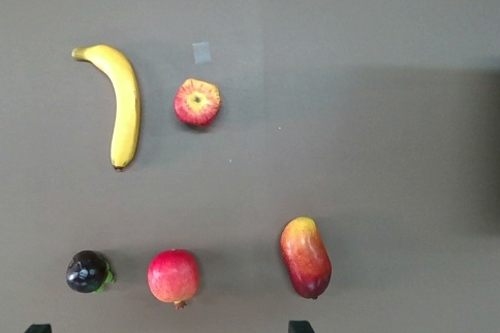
- Which is horizontally closer to the image's left edge, the banana or the apple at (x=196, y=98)?
- the banana
- If the arm was aimed at the banana but stopped at the apple, on which side of its target did it miss, left or right?
- right
